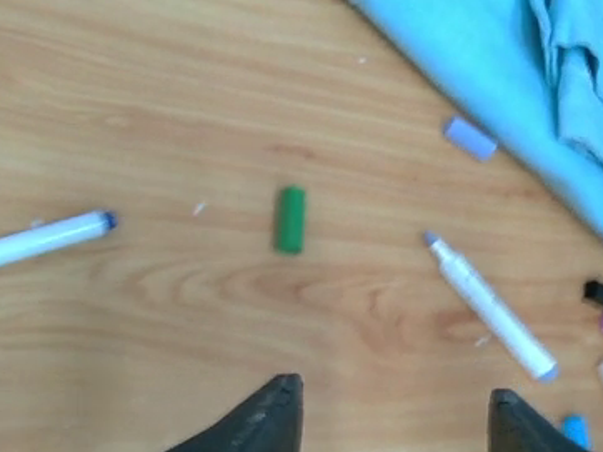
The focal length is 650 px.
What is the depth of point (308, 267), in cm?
31.1
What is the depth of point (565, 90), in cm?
37.0
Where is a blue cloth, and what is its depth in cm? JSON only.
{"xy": [563, 25], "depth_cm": 36.2}
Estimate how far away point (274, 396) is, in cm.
13.1
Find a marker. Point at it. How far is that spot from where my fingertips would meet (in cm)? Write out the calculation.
Where the fingertips would meet: pixel (391, 397), depth: about 14.9 cm
Marker: pixel (457, 269), depth: about 34.8 cm
Forward = object depth - fingertip depth = 34.8 - 14.9 = 19.9 cm
Right of the fingertips: about 3.4 cm
Down from the fingertips: about -4.3 cm
Total distance = sqrt(forward^2 + right^2 + down^2) = sqrt(19.9^2 + 3.4^2 + (-4.3)^2) = 20.6 cm
